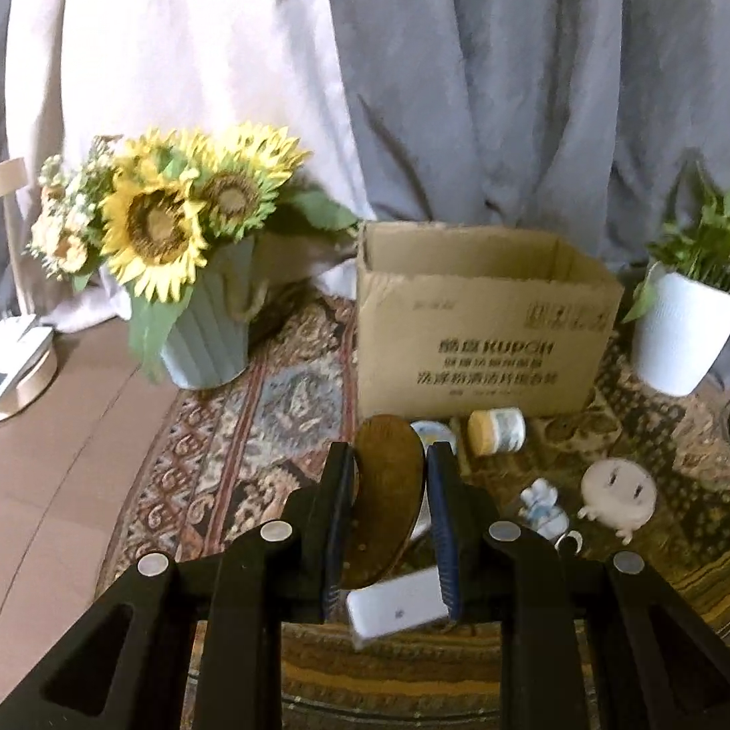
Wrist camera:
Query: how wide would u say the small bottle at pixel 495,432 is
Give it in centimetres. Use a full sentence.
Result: From the image, the width of the small bottle at pixel 495,432 is estimated at 5.1 centimetres.
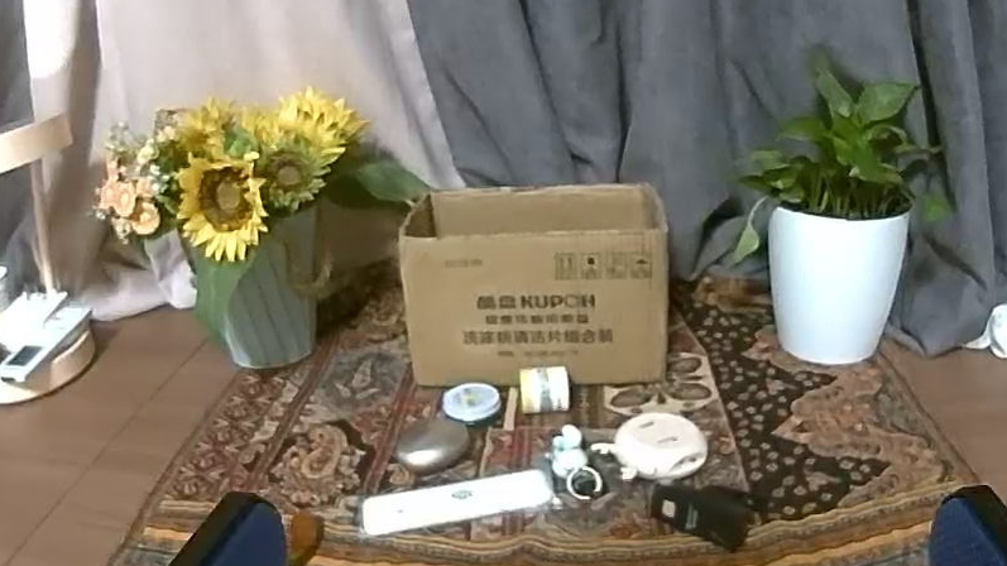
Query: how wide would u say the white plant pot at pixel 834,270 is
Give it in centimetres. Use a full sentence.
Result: From the image, the width of the white plant pot at pixel 834,270 is estimated at 12.2 centimetres.
